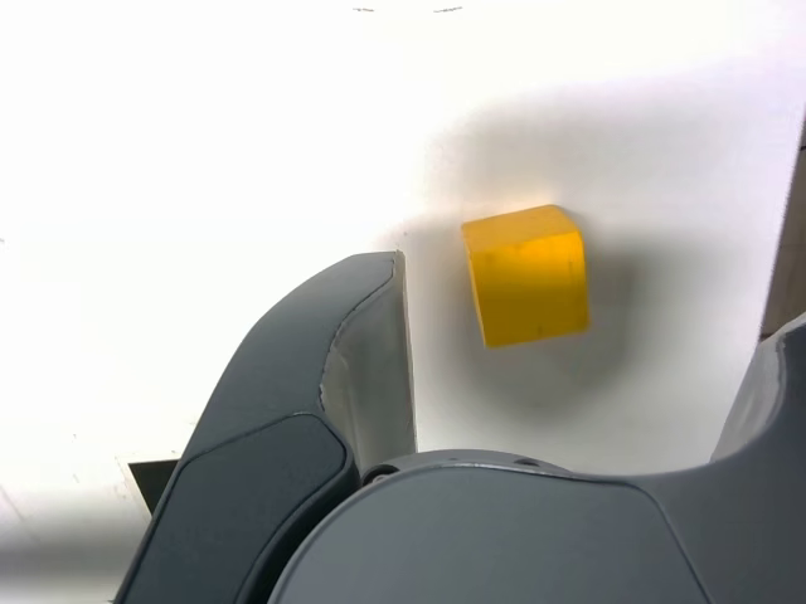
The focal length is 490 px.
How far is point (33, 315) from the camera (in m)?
0.23
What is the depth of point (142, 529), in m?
0.29
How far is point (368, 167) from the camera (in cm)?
20.2
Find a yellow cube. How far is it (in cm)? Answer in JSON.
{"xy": [528, 276], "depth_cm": 17.8}
